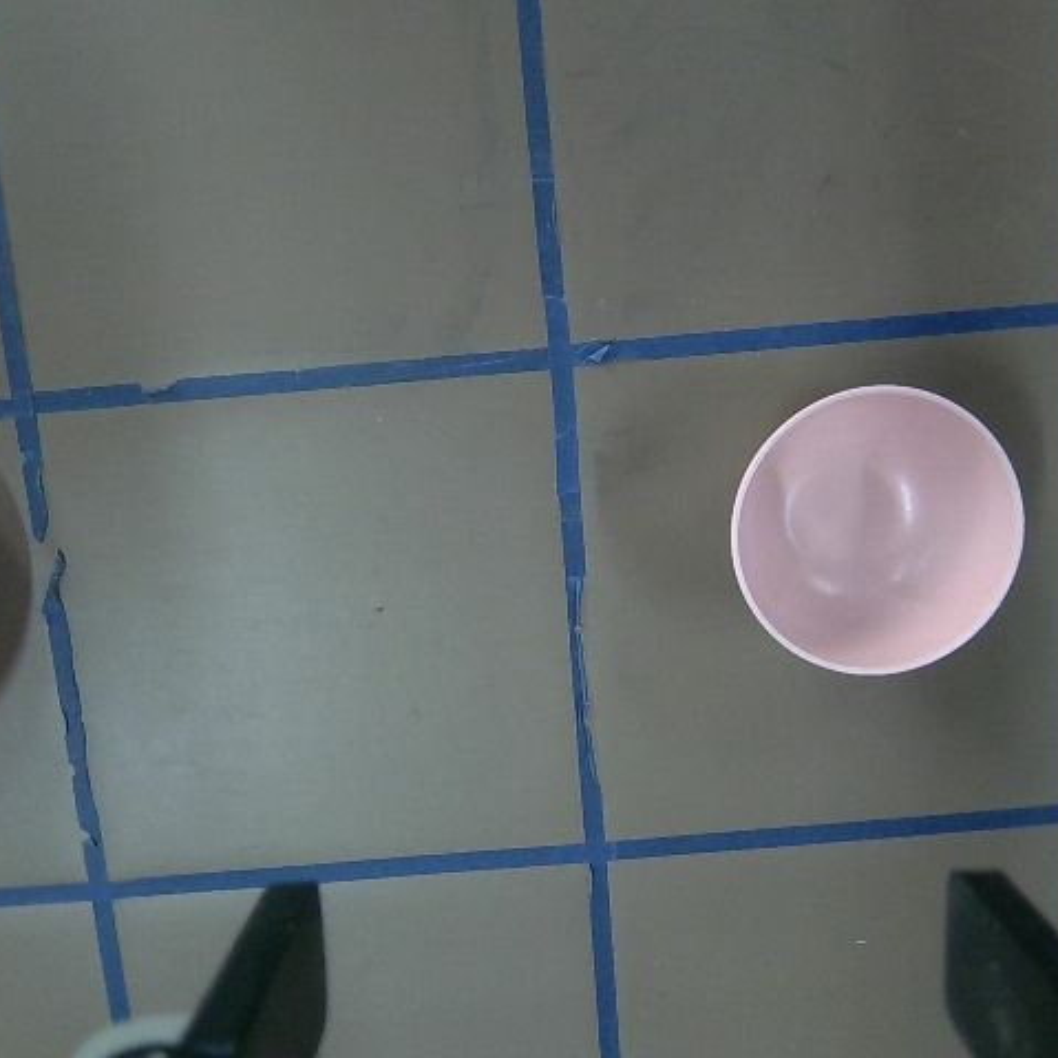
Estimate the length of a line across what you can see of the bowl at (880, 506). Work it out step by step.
Real size ≈ 12.0 cm
Opposite edges: (772, 635), (983, 424)
Size in pixels = √((983 - 772)² + (635 - 424)²) = 298 px
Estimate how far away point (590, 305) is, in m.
0.457
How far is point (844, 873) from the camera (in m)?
0.503
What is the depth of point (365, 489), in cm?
46.9
